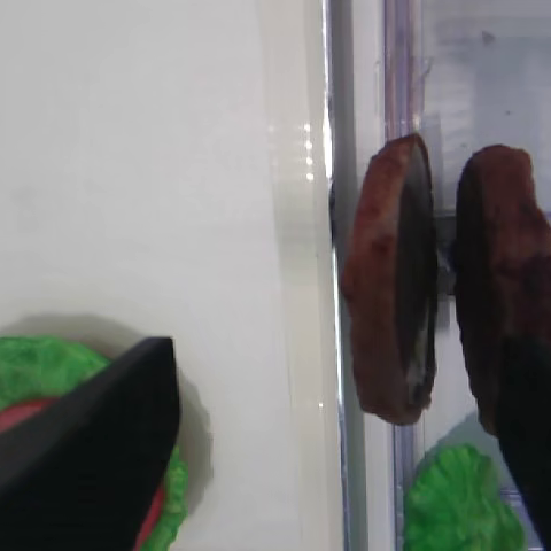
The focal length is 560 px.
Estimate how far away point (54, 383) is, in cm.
23.1
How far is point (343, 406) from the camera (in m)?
0.246
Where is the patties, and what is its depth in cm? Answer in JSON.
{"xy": [389, 292], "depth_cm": 13.8}
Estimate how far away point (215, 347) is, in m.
0.249
